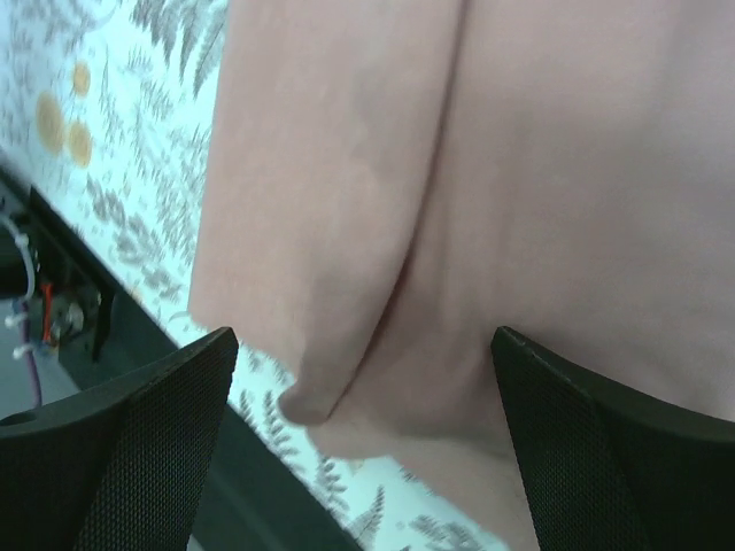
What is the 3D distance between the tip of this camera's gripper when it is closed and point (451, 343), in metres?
0.032

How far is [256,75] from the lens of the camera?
0.592 ft

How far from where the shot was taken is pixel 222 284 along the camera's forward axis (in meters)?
0.205

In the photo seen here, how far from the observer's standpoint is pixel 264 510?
24.7cm

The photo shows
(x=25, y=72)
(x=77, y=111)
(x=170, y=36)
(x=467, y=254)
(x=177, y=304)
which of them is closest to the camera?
(x=467, y=254)

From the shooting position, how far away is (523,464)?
12.2cm

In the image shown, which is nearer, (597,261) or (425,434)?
(597,261)

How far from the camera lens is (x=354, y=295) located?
163 mm

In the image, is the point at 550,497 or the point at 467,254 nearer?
the point at 550,497

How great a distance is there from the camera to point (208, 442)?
125 millimetres

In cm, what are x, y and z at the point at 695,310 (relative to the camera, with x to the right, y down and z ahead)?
(8.8, 0.8, 12.0)

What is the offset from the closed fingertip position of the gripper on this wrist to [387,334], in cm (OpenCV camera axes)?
(0.9, 0.1, 2.1)

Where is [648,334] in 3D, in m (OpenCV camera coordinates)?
(0.080, 0.015, 0.128)

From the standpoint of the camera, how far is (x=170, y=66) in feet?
0.723

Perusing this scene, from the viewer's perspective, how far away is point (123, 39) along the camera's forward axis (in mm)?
237

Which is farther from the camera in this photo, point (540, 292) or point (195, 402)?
point (540, 292)

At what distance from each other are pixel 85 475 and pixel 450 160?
0.129 metres

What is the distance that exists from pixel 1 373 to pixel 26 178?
22.2 cm

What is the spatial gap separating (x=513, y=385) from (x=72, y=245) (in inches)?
12.44

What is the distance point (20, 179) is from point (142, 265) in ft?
0.547

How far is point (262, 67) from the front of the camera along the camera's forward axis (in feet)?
0.587

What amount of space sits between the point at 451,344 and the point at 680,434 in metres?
0.095

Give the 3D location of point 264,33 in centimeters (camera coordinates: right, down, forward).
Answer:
(-4.1, -9.8, 17.8)

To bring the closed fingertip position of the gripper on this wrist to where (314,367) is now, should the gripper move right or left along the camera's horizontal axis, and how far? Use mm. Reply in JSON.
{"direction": "left", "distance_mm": 20}

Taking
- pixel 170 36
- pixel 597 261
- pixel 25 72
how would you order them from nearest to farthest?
pixel 597 261
pixel 170 36
pixel 25 72

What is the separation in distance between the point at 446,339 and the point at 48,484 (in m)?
0.121

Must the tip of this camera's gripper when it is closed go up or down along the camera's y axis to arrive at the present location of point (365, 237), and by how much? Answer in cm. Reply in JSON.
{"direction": "up", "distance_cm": 3.4}
